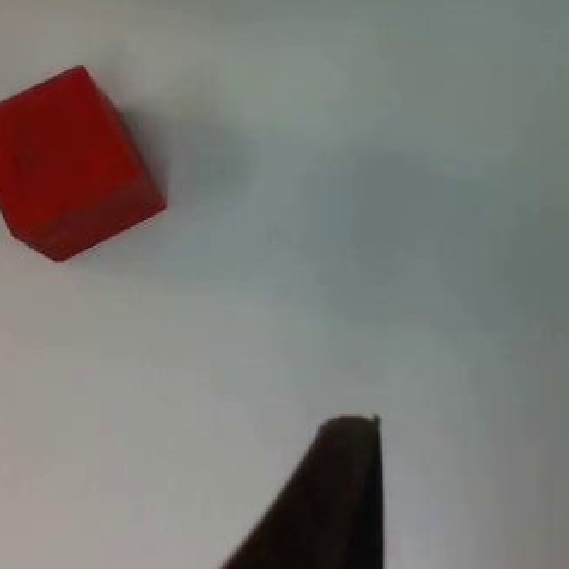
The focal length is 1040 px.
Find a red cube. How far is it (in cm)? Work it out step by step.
Pixel: (61, 160)
Endpoints: (26, 90), (101, 241)
Span in the image = sqrt((101 - 26)**2 + (241 - 90)**2) = 169 px
Actual span ~ 6.5 cm
Distance = focal length * actual span / span in the image = 1040 * 6.5 / 169 = 40.0 cm
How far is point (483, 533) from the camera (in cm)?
39.2
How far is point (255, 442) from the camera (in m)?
0.40
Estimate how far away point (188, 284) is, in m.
0.42
